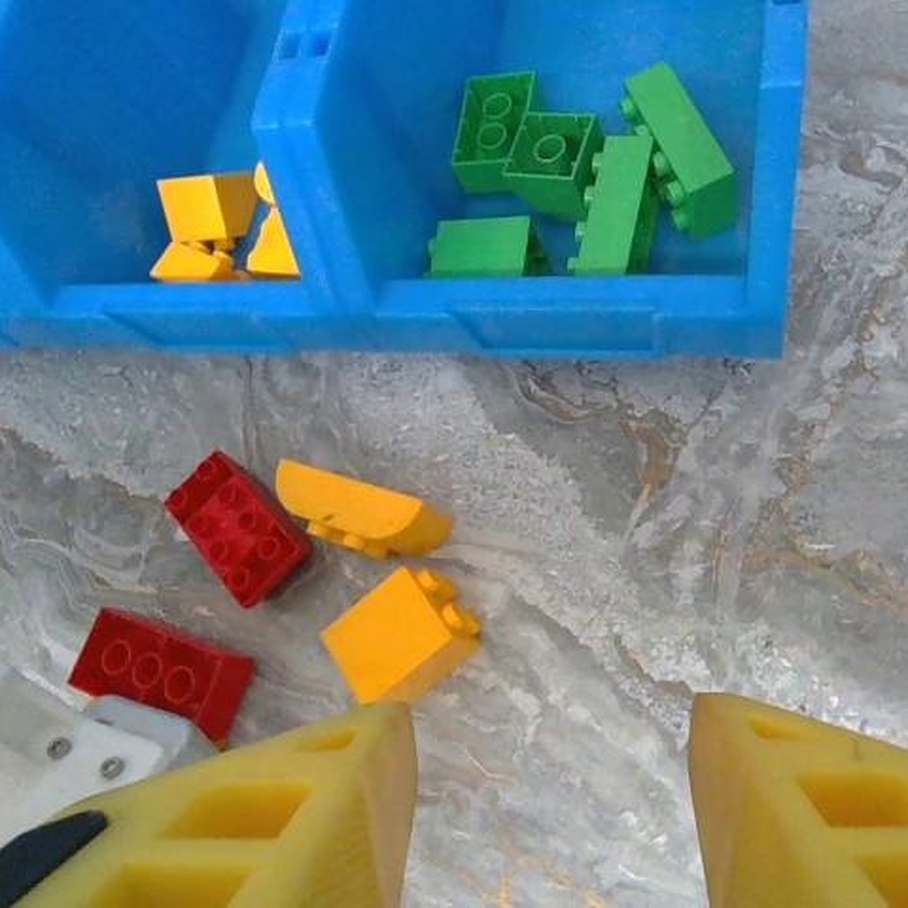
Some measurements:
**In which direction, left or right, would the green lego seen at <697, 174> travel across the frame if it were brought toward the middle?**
left

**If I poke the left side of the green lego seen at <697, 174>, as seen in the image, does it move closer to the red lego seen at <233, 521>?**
no

